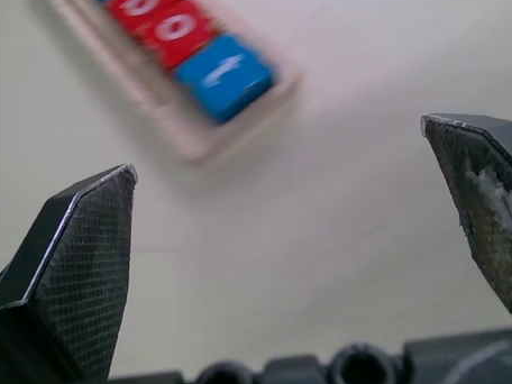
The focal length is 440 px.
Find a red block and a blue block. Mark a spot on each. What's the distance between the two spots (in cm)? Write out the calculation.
Red block: pixel (180, 29), depth: about 18.4 cm
Blue block: pixel (225, 76), depth: about 17.2 cm
Gap in the image plane: about 2.9 cm
Depth gap = 18.4 - 17.2 = 1.2 cm
Distance = sqrt(gap in the image plane^2 + depth gap^2) = sqrt(2.9^2 + 1.2^2) = 3.1 cm
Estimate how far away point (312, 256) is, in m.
0.152
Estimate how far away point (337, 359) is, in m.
0.059
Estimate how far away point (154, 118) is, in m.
0.182
